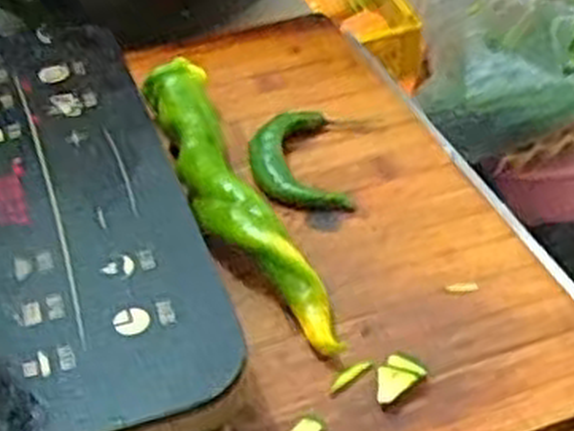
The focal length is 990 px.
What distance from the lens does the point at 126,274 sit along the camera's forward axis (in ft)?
1.34

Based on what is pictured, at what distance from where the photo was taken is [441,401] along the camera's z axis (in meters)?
0.42

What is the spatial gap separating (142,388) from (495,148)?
108.5cm

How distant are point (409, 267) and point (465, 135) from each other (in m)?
0.84

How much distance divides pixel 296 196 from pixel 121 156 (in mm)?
97

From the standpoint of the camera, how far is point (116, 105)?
0.51 m

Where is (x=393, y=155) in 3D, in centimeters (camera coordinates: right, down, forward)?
(5.9, -3.3, 54.9)

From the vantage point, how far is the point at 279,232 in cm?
45.8

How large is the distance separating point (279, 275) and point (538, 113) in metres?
0.88

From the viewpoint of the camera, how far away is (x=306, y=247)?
0.50 m

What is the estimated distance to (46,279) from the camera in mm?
402

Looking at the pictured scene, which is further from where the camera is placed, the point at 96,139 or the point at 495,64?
the point at 495,64

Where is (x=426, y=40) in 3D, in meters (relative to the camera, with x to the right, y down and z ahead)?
(0.213, -0.267, 1.515)

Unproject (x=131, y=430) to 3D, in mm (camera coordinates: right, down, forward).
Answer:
(-55, 76, 348)

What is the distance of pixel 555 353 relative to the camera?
1.426 ft

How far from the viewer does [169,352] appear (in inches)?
14.72

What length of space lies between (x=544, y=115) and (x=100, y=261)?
0.94 metres

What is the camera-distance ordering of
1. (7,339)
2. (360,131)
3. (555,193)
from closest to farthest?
(7,339), (360,131), (555,193)

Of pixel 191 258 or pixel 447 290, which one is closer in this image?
pixel 191 258

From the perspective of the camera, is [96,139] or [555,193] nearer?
[96,139]

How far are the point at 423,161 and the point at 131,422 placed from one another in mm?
255

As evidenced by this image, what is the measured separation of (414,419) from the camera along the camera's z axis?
1.347 ft

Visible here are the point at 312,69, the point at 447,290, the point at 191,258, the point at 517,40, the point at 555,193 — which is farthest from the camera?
the point at 555,193
